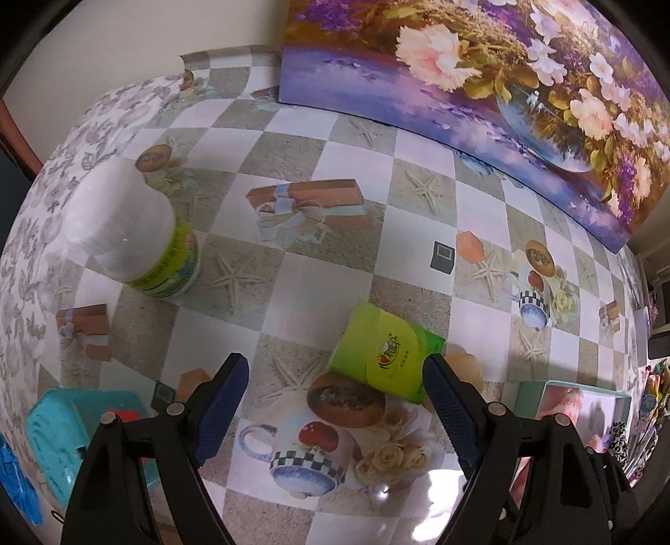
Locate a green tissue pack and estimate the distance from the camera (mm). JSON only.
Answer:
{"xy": [385, 352], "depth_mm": 147}

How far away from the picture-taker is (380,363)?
145mm

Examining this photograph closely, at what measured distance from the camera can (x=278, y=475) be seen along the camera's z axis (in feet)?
0.458

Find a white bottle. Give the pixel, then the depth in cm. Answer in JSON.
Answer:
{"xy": [130, 235], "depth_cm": 9.2}

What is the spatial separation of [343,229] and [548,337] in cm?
22.8

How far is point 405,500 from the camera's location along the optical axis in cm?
13.9

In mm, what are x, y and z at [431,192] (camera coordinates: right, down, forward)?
(91, -88, 214)

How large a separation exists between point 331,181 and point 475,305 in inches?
6.25

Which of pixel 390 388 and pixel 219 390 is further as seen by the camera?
pixel 390 388

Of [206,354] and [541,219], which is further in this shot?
[541,219]

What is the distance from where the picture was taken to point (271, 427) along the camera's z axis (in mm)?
150

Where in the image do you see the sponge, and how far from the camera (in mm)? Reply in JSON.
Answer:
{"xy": [465, 365], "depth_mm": 157}

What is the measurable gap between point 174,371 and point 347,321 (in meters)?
0.132

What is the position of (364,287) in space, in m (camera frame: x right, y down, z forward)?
(0.022, 0.000, 0.183)

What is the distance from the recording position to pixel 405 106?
212 millimetres

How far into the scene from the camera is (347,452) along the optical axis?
0.489ft

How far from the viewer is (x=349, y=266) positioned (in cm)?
18.6

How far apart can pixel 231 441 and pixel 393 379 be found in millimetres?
117

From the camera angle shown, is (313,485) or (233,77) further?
(233,77)

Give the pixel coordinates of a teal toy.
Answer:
(63, 428)

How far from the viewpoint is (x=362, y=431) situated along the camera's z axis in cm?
15.4
